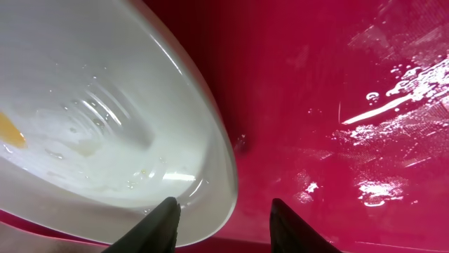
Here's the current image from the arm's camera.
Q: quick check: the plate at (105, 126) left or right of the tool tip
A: left
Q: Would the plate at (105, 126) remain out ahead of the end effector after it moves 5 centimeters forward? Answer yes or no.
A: no
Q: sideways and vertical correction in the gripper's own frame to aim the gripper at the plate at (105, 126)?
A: left 5.5 centimeters and up 2.6 centimeters
